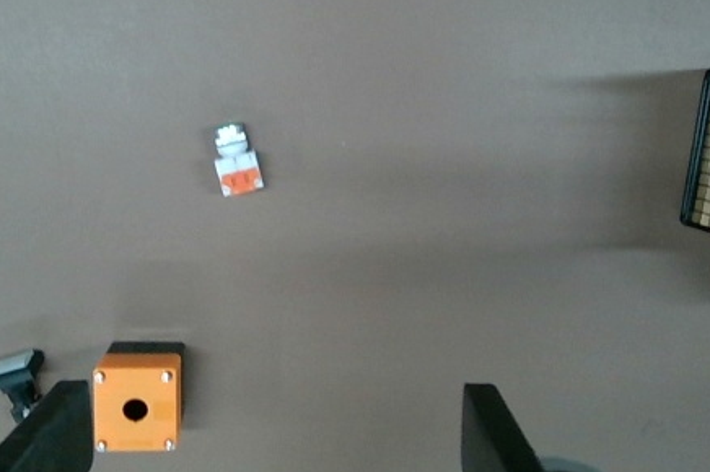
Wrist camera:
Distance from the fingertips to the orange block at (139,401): 17.6 in.
